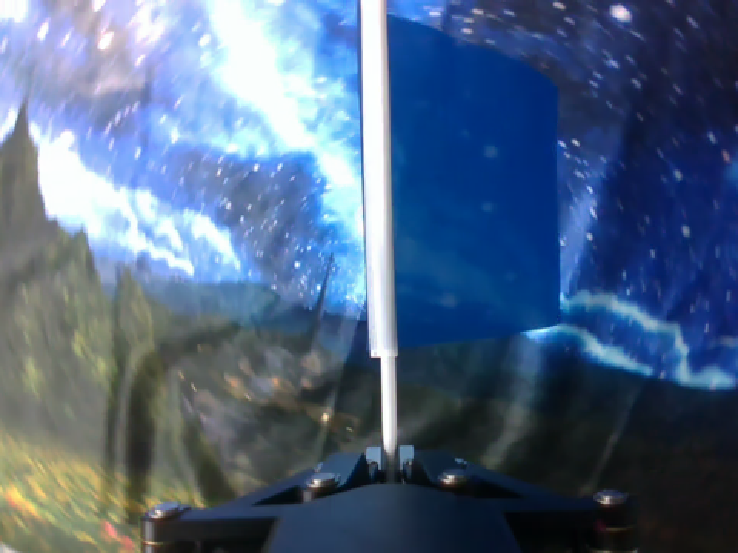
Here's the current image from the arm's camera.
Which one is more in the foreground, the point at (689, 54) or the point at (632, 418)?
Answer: The point at (689, 54) is in front.
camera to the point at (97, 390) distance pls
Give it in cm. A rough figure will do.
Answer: Its depth is about 63 centimeters.
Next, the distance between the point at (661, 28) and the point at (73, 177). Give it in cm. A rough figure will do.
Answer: roughly 45 centimeters
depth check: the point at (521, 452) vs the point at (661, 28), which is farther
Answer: The point at (521, 452) is the farther one.
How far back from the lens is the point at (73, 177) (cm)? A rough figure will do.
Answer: 57 centimeters, roughly.
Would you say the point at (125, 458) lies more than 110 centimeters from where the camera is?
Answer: No.
